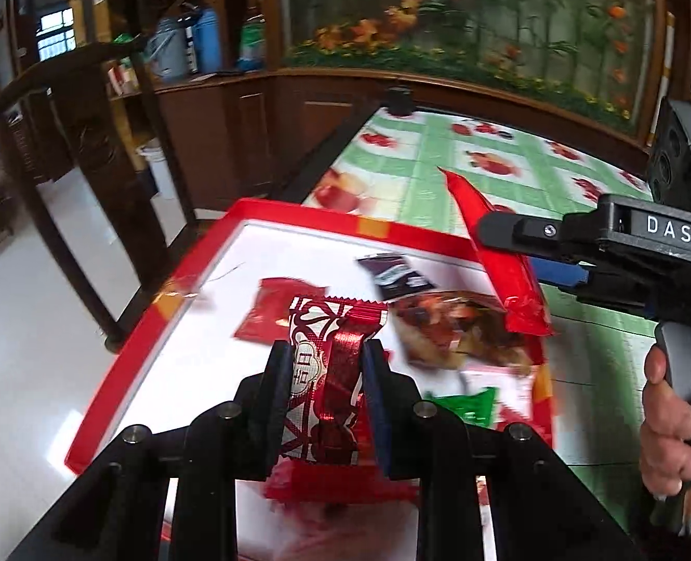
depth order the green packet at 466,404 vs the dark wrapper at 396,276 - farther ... dark wrapper
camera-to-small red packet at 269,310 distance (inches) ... 8.8
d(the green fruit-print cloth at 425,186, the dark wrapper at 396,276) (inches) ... 7.4
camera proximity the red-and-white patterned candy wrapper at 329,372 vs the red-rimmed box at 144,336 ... red-and-white patterned candy wrapper
